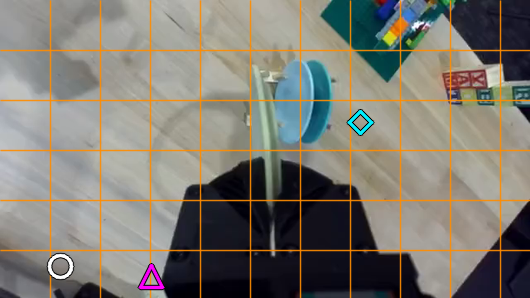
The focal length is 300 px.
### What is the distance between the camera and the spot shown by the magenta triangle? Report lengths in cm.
~47.6 cm

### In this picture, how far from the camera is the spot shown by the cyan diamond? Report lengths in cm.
~51.4 cm

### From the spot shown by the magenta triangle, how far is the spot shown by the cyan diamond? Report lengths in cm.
~42.1 cm

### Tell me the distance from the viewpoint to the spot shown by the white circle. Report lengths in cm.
~44.3 cm

